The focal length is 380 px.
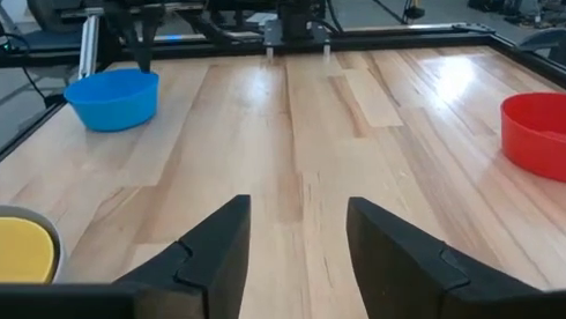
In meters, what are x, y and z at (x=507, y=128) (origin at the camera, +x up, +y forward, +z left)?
(0.031, 0.374, -0.222)

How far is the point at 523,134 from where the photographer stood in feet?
1.164

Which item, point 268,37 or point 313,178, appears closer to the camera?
point 313,178

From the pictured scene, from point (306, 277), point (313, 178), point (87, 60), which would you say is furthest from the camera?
point (87, 60)

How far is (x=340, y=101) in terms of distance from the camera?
20.51 inches

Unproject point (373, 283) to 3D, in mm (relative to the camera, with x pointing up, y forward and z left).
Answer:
(-28, 87, -21)

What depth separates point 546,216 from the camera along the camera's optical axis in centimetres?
31.7

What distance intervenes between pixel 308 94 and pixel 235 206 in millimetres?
468

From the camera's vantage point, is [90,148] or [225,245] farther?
[90,148]

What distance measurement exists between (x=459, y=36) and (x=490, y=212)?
0.520m

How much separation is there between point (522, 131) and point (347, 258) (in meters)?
0.214

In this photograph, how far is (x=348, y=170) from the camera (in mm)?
382

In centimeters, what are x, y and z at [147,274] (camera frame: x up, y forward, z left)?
(-1.9, 6.1, 2.2)

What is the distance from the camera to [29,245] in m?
0.240

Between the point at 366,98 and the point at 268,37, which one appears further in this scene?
the point at 268,37

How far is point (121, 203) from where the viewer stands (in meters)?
0.346

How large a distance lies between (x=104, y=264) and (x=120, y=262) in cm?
1.2

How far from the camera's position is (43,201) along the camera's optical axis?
0.352 metres

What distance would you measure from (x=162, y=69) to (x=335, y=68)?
12.16 inches

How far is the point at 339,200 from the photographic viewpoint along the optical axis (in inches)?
13.48

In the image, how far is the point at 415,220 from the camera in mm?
318

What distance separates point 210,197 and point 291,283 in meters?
0.124

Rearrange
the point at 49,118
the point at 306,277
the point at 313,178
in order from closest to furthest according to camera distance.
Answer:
the point at 306,277, the point at 313,178, the point at 49,118
